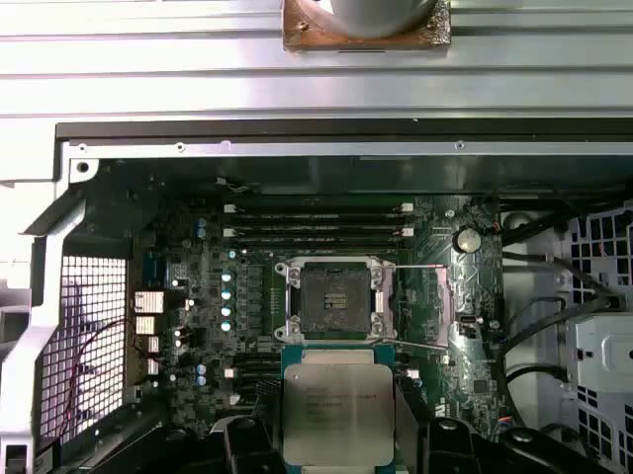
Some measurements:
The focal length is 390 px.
measured depth of the spot at pixel (x=366, y=170) (mm): 263
farther-by the spot at pixel (x=108, y=321) vs the spot at pixel (x=118, y=177) (mm): 41
the spot at pixel (x=550, y=48) depth (from camera) (mm): 359
depth at the spot at pixel (x=481, y=222) (mm): 337
range to the spot at pixel (x=179, y=415) (mm): 330
Euclidean the spot at pixel (x=632, y=246)–the spot at pixel (x=550, y=48) (mm): 202
depth at the spot at pixel (x=632, y=246) (mm): 272
3D distance between the spot at pixel (x=481, y=222) and the spot at pixel (x=179, y=415) (mm): 305
